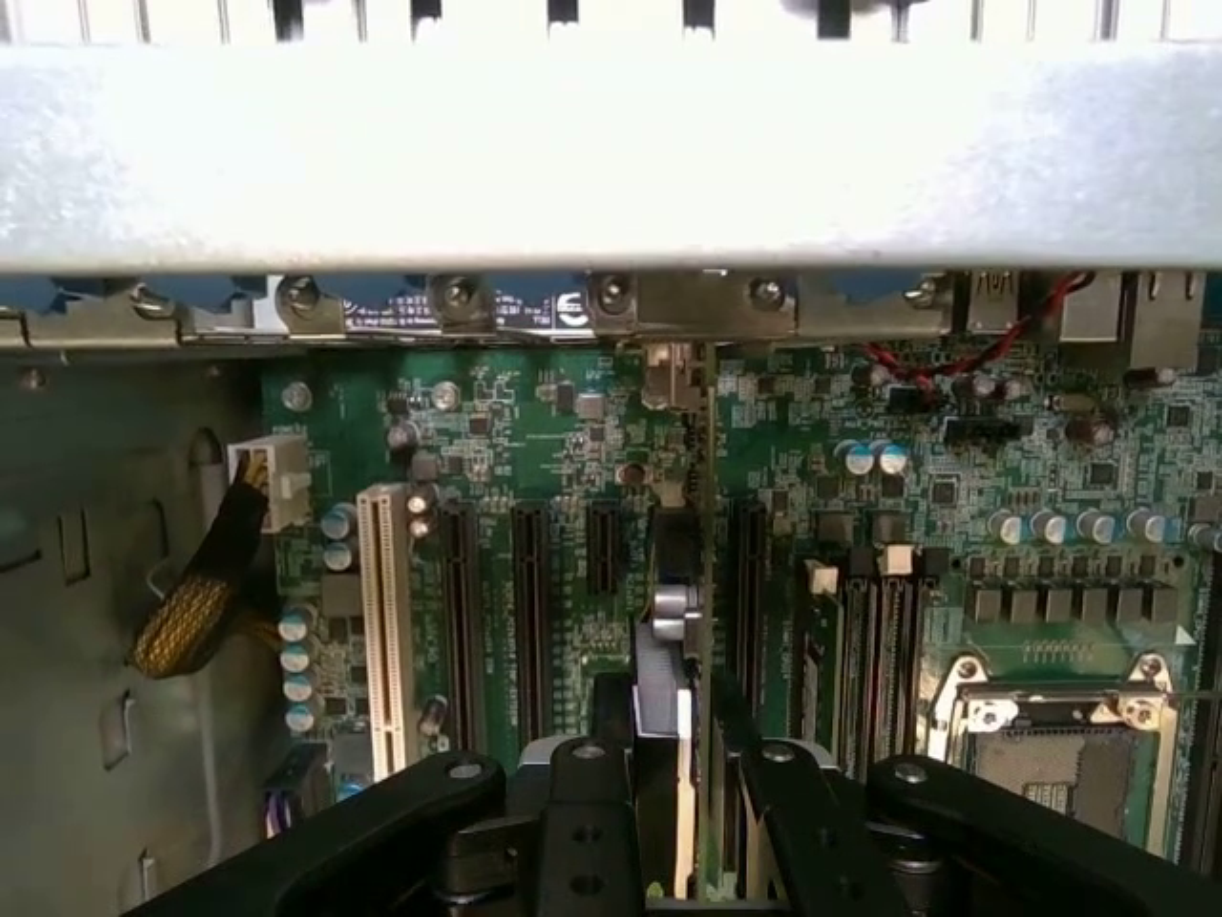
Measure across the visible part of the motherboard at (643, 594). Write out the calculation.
Actual size: about 27.3 cm
Edge pixels: (283, 594), (1209, 594)
Size in the image = 1209 - 283 = 926 px
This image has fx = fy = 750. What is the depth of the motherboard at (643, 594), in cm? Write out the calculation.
Depth = focal length * actual size / size in the image = 750 * 27.3 / 926 = 22.1 cm
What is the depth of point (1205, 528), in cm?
21.6
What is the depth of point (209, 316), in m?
0.101
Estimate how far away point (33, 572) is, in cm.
13.7
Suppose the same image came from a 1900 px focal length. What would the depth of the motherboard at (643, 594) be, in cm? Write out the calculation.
Depth = focal length * actual size / size in the image = 1900 * 27.3 / 926 = 56.0 cm
